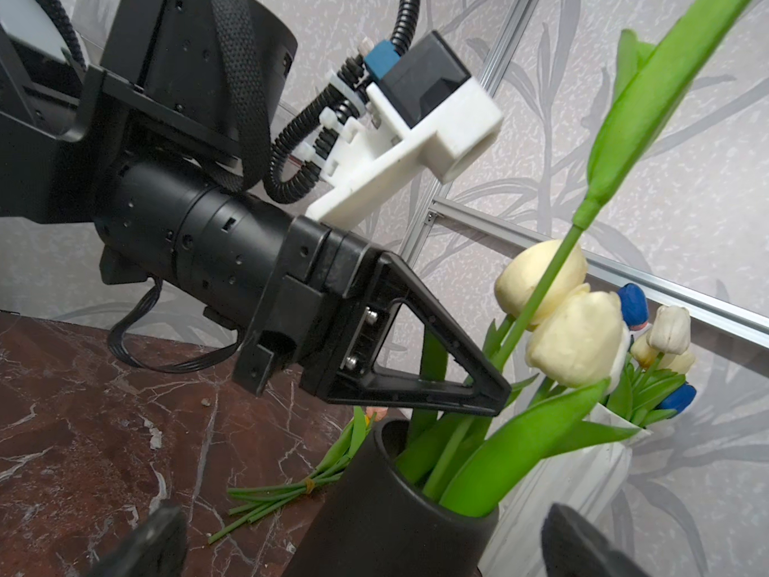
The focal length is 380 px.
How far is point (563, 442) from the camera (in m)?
0.168
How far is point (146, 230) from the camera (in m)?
0.174
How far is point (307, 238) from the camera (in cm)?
13.3
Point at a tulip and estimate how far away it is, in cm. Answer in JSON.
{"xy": [574, 345], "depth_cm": 15.8}
